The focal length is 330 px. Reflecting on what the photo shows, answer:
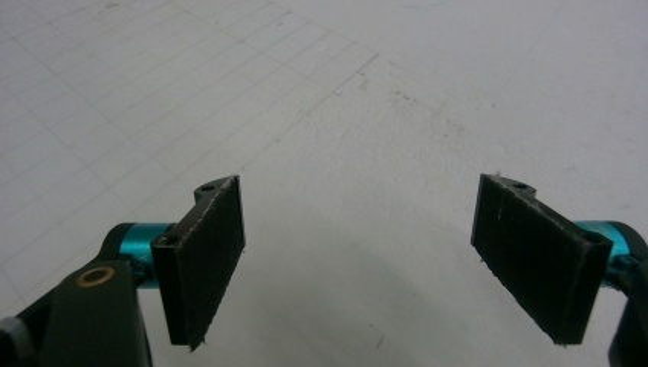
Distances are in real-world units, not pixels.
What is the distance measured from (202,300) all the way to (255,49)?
181 mm

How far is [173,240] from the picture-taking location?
0.07 meters

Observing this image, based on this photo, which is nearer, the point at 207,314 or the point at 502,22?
the point at 207,314

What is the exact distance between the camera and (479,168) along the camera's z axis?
0.535ft

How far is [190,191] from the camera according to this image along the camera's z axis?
0.502ft

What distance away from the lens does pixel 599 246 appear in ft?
0.20

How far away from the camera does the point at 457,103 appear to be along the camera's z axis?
0.19 meters

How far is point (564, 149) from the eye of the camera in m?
0.17

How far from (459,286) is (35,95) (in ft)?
0.79

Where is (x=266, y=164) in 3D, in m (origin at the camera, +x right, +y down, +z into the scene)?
(-0.028, -0.009, 0.163)

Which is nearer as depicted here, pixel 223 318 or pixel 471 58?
pixel 223 318

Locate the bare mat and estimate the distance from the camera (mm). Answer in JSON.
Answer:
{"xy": [359, 190], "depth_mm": 155}

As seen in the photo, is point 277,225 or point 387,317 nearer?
point 387,317

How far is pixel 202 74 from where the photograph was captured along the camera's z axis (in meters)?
0.20

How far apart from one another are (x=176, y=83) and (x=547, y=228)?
0.644ft

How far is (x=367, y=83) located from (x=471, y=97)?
0.200ft

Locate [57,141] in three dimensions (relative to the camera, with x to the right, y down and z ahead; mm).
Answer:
(-137, -21, 169)

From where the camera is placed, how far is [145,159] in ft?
0.54
